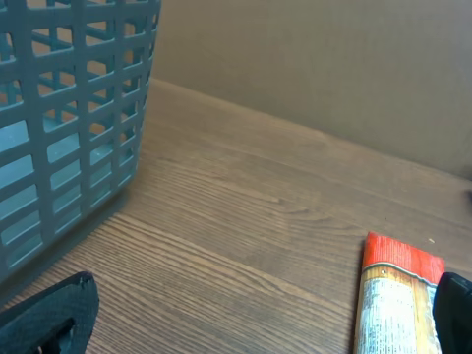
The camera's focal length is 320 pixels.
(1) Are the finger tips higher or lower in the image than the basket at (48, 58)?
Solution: Lower.
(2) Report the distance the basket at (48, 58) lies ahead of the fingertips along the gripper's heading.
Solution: 4.4 in.
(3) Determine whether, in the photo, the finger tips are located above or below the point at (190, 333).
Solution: Above.
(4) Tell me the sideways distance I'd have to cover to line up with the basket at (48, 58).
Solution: Left: 4.5 in.
